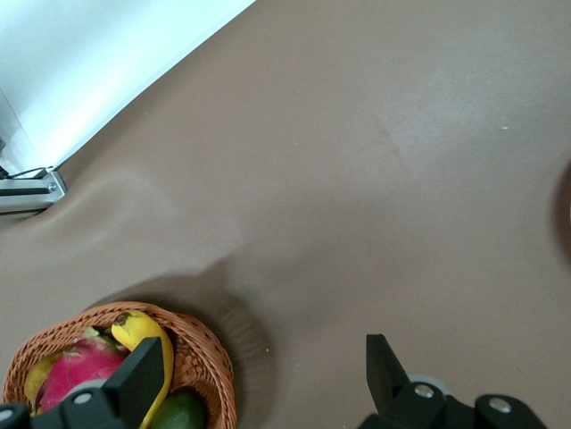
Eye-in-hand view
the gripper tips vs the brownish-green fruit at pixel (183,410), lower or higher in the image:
higher
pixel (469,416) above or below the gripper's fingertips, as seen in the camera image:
below
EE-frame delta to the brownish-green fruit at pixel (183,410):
left: 115 mm, down: 207 mm and forward: 234 mm
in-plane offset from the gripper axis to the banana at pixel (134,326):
left: 144 mm and down: 75 mm
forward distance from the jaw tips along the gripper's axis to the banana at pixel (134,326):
181 mm
